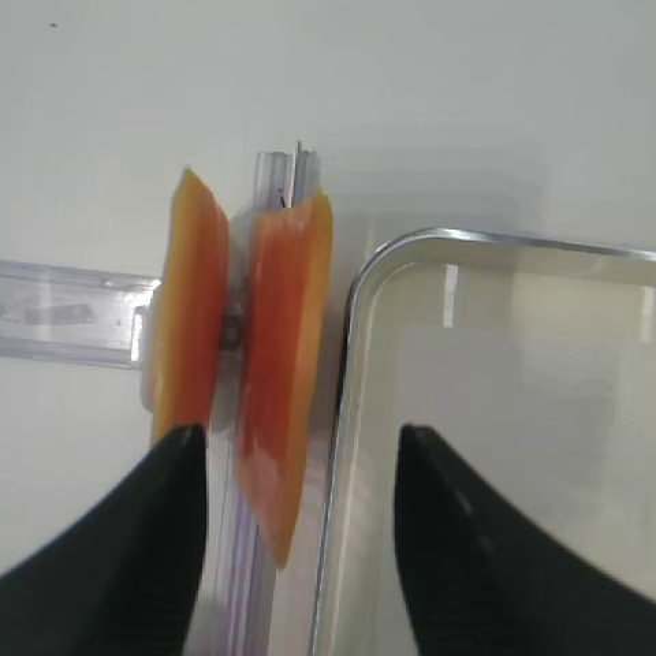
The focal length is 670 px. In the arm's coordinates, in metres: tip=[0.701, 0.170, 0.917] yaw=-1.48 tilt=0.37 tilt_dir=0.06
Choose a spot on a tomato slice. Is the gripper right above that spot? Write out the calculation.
Tomato slice: pixel (290, 253)
Where the gripper would land: (297, 415)
Offset right in the image: about -0.001 m
Offset up in the image: about 0.039 m
Image right, in the arm's axes = (cos(yaw), sin(yaw)) = (cos(-1.48), sin(-1.48)) = (0.091, -0.996)
Image up, in the arm's axes = (-sin(yaw), cos(yaw)) = (0.996, 0.091)
Move = offset right * image right + offset up * image up = -0.001 * (0.091, -0.996) + 0.039 * (0.996, 0.091) = (0.039, 0.005) m
Goal = tip + move = (0.701, 0.170) + (0.039, 0.005) = (0.740, 0.175) m
Length of the move = sqrt(0.039^2 + 0.005^2) = 0.039 m
Lined up (within 0.02 m)? 0.039 >= 0.02, so no
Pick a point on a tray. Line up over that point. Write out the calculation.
Tray: pixel (570, 365)
Where the gripper would land: (297, 415)
Offset right in the image: about 0.104 m
Offset up in the image: about 0.002 m
Image right, in the arm's axes = (cos(yaw), sin(yaw)) = (cos(-1.48), sin(-1.48)) = (0.091, -0.996)
Image up, in the arm's axes = (-sin(yaw), cos(yaw)) = (0.996, 0.091)
Move = offset right * image right + offset up * image up = 0.104 * (0.091, -0.996) + 0.002 * (0.996, 0.091) = (0.011, -0.103) m
Goal = tip + move = (0.701, 0.170) + (0.011, -0.103) = (0.712, 0.067) m
Length of the move = sqrt(0.011^2 + (-0.103)^2) = 0.104 m
Lined up already (within 0.02 m)? 0.104 >= 0.02, so no
